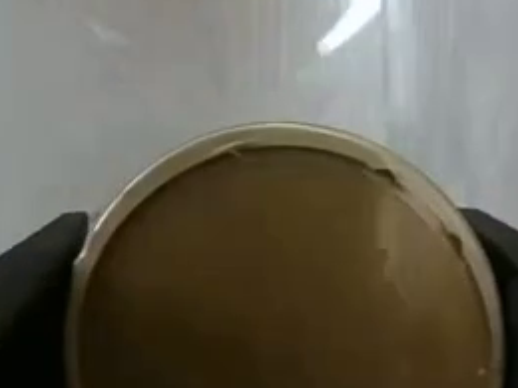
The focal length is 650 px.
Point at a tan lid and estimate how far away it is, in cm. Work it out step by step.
Pixel: (285, 337)
Edge pixels: (72, 307), (496, 304)
Size in pixels = √((496 − 72)² + (307 − 304)²) = 424 px
Actual size ≈ 5.5 cm
Distance from the camera = focal length × actual size / size in pixels = 650 × 5.5 / 424 = 8.4 cm
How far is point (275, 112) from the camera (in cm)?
20.7
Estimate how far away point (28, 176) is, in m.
0.210
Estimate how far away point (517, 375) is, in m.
0.080
